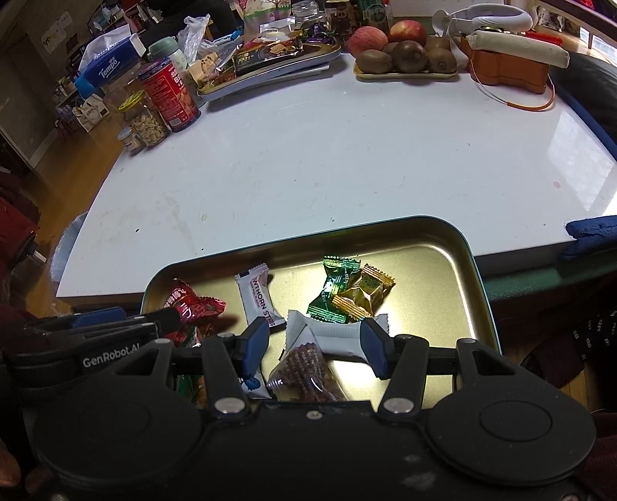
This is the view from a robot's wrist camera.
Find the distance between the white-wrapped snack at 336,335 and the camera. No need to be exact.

The depth is 21 centimetres.

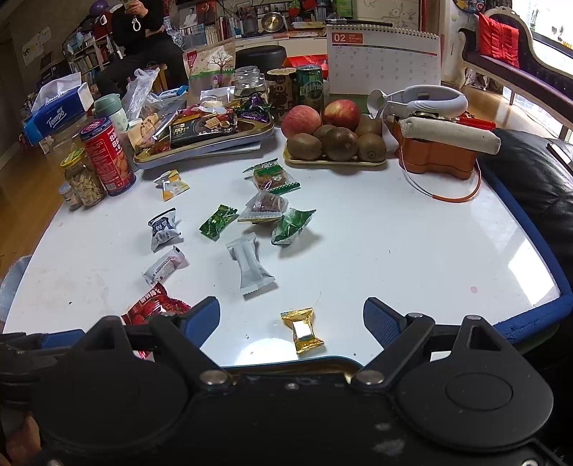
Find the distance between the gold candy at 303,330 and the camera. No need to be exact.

The depth is 26 centimetres.

